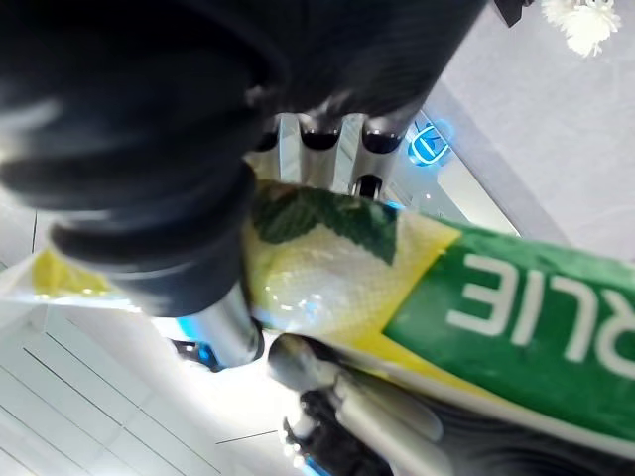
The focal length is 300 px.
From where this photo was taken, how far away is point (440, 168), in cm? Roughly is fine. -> 52 centimeters.
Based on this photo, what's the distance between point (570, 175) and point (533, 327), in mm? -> 512 millimeters.
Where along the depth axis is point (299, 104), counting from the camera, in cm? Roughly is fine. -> 8 centimeters.
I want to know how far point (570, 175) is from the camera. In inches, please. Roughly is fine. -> 17 inches.
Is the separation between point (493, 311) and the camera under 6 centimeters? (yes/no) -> No.
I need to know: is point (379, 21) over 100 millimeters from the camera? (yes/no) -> No.
